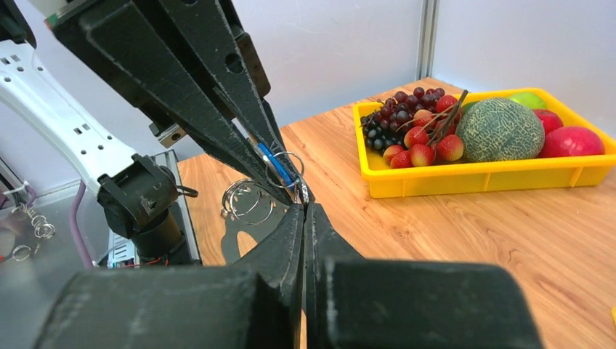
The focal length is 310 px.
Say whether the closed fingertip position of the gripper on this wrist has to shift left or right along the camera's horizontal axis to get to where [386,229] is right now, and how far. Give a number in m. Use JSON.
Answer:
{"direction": "right", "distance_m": 0.126}

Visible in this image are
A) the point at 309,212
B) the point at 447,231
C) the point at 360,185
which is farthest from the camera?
the point at 360,185

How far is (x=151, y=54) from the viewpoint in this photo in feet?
0.408

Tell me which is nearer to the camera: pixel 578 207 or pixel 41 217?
pixel 578 207

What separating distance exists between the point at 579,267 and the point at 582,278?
0.049ft

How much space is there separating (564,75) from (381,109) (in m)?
0.363

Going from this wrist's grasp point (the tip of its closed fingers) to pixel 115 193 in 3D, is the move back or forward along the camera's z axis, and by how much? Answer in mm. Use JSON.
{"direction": "forward", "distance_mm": 211}

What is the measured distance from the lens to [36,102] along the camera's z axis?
1.156ft

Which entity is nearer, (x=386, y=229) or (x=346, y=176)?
(x=386, y=229)

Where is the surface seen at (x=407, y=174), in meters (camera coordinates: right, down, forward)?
(0.150, 0.003, 0.458)

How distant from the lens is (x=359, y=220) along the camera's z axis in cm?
47.7

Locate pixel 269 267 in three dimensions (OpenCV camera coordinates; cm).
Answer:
(-0.8, 2.3, 7.6)

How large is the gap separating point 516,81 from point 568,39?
0.122m

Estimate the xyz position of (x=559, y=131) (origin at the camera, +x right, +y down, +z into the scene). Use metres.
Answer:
(0.388, -0.062, 0.469)

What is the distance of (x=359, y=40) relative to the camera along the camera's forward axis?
778 mm

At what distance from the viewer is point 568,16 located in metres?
0.553

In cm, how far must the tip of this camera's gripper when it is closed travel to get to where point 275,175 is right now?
2.0

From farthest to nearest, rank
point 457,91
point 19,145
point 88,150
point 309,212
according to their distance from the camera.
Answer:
point 457,91, point 19,145, point 88,150, point 309,212

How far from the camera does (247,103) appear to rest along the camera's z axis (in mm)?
147

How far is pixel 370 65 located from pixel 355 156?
34.1 cm

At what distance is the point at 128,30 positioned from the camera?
0.117 meters

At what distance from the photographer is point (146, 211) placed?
0.377 metres

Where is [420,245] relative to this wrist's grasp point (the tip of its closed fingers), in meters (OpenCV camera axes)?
(0.165, 0.081, 0.276)

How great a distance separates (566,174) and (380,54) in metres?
0.520

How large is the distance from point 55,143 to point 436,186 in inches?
20.39

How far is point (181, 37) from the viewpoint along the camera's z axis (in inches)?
5.10

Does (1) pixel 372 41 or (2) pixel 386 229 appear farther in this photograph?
(1) pixel 372 41
